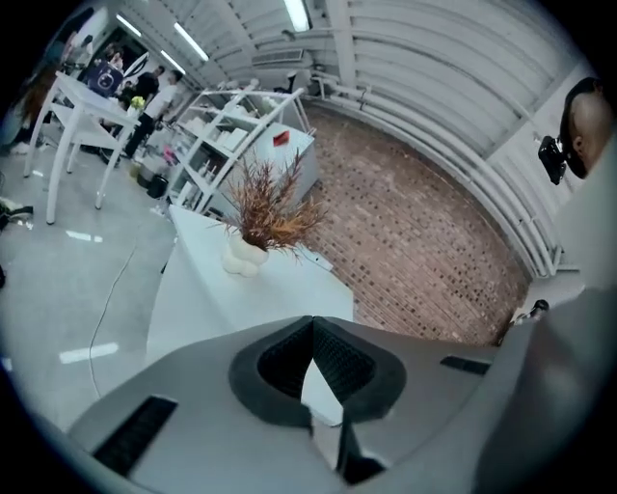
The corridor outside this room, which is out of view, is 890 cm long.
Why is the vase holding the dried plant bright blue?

The vase isn't blue; it's white.

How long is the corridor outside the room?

The corridor is 890 cm long.

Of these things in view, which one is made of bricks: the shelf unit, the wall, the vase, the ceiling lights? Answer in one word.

Wall

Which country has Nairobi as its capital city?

Kenya

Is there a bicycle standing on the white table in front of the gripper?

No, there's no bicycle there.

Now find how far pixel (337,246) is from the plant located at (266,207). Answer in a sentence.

A string stretched from the plant located at (266,207) to pixel (337,246) would measure 136cm.

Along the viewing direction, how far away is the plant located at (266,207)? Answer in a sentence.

Relative to the camera, the plant located at (266,207) sits at a depth of 27cm.

